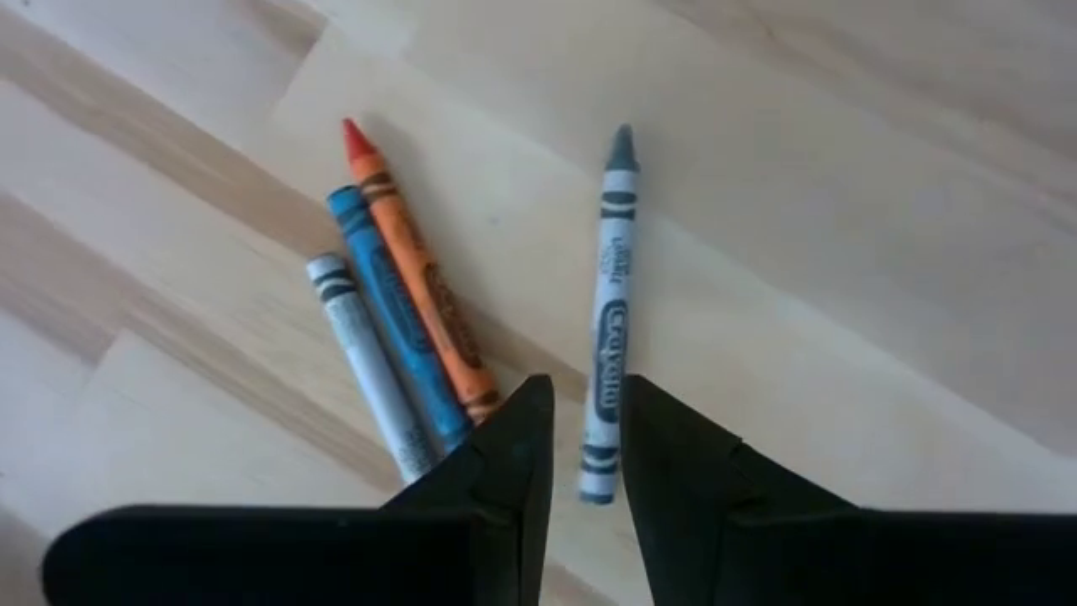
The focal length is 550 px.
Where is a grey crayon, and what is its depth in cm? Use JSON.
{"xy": [327, 270], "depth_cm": 13.6}
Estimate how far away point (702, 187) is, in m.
0.136
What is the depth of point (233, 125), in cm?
14.7
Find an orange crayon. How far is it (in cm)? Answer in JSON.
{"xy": [428, 288], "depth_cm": 13.4}
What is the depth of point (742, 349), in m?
0.133
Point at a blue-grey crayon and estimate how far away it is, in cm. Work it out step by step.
Pixel: (623, 167)
Edges: (596, 502), (625, 124)
Apparent size = √((625 - 596)² + (502 - 124)²) = 379 px
Real size ≈ 9.4 cm
Depth = focal length · real size / apparent size = 550 · 9.4 / 379 = 13.6 cm
